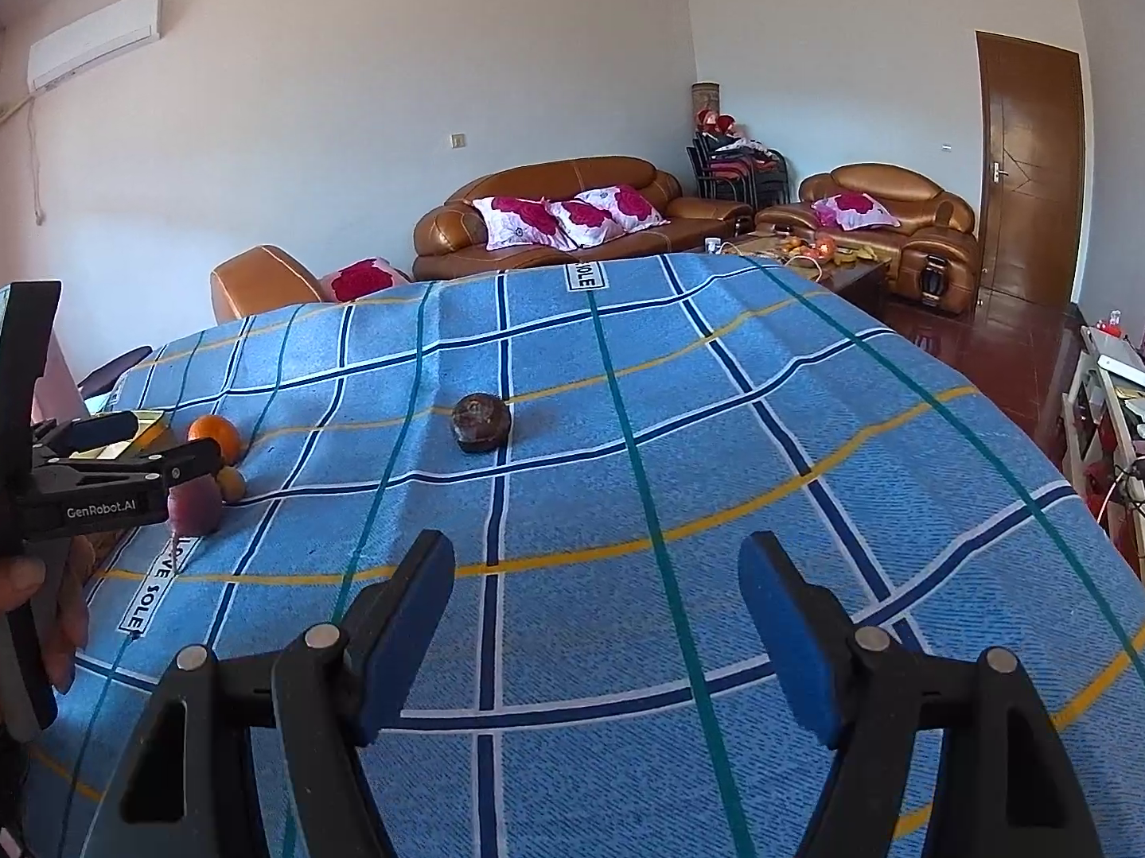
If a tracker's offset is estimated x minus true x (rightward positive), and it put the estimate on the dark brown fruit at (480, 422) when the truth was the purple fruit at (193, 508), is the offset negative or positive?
positive
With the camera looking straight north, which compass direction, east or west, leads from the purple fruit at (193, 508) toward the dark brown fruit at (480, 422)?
east
